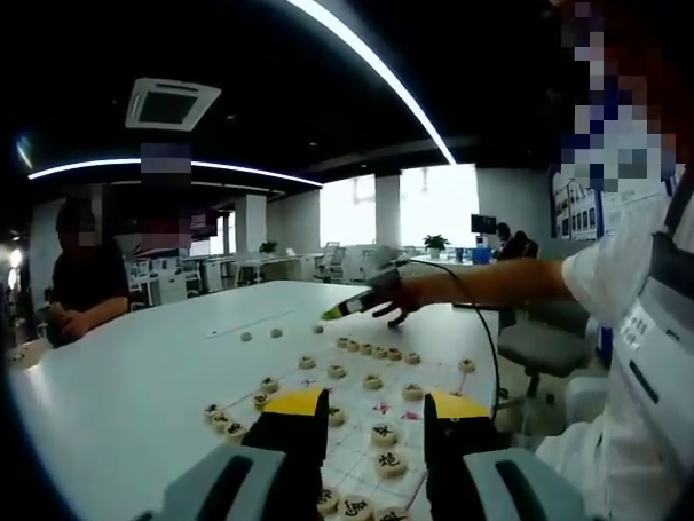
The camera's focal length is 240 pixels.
<question>Estimate the camera's range to point (490, 277). [meters]</question>
<answer>0.403 m.</answer>
<question>Point (332, 486): more than 0.3 m from the lens or not? Return a boolean.</question>
<answer>False</answer>
<question>Estimate the distance that separates point (439, 368) and point (361, 462). [meters]</question>
<answer>0.214 m.</answer>
<question>I'm trying to tell which is farther from the camera, point (361, 462) or point (439, 368).</question>
<answer>Point (439, 368).</answer>
<question>Give me the range from the camera to point (452, 372). [meters]</question>
<answer>0.309 m.</answer>
<question>Can you tell how far point (463, 388) is from the camera, in meters?</question>
<answer>0.264 m.</answer>
<question>the depth at point (221, 206), in meters?</question>
<answer>6.207 m.</answer>
